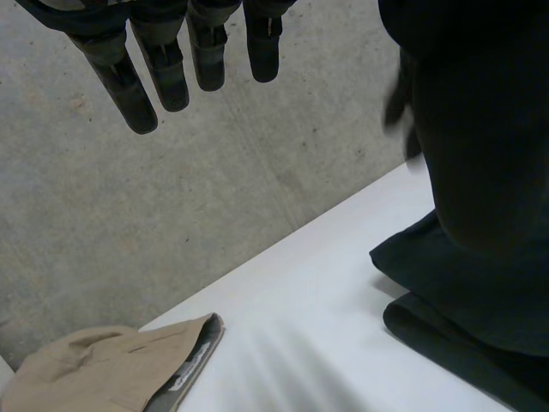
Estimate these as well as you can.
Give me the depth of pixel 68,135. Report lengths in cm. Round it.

58 centimetres

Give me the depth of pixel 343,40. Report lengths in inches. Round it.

29 inches

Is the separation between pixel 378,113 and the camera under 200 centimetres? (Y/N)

Y

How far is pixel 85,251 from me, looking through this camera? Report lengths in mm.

602 millimetres

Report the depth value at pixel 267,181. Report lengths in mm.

700 millimetres

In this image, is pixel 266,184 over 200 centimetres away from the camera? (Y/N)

N

